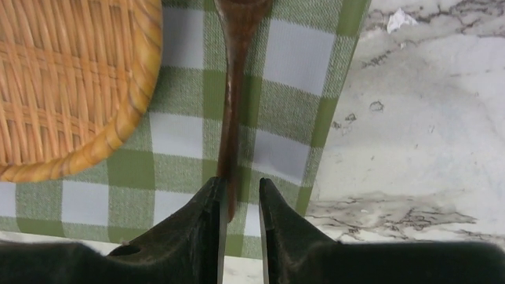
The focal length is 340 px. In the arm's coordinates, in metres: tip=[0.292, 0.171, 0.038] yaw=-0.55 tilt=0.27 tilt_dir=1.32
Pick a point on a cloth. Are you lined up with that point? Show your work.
Cloth: at (101, 205)
Spot straight below the gripper: (245, 162)
Gap right in the image: about -0.079 m
Gap up in the image: about -0.032 m
Image right, in the arm's axes = (cos(yaw), sin(yaw)) = (cos(-0.55), sin(-0.55)) = (0.853, -0.523)
Image up, in the arm's axes = (-sin(yaw), cos(yaw)) = (0.523, 0.853)
Move = gap right * image right + gap up * image up = -0.079 * (0.853, -0.523) + (-0.032) * (0.523, 0.853) = (-0.084, 0.014) m
New position = tip + move = (0.292, 0.171) + (-0.084, 0.014) = (0.208, 0.185) m
Distance to move = sqrt((-0.084)^2 + 0.014^2) = 0.085 m
Lined up (within 0.02 m)? 0.085 >= 0.02, so no
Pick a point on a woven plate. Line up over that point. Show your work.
Woven plate: at (41, 21)
Spot straight below the gripper: (245, 162)
Gap right in the image: about -0.071 m
Gap up in the image: about 0.067 m
Image right, in the arm's axes = (cos(yaw), sin(yaw)) = (cos(-0.55), sin(-0.55)) = (0.853, -0.523)
Image up, in the arm's axes = (-sin(yaw), cos(yaw)) = (0.523, 0.853)
Move = gap right * image right + gap up * image up = -0.071 * (0.853, -0.523) + 0.067 * (0.523, 0.853) = (-0.026, 0.094) m
New position = tip + move = (0.292, 0.171) + (-0.026, 0.094) = (0.266, 0.265) m
Distance to move = sqrt((-0.026)^2 + 0.094^2) = 0.098 m
Already lined up (within 0.02 m)? 0.098 >= 0.02, so no
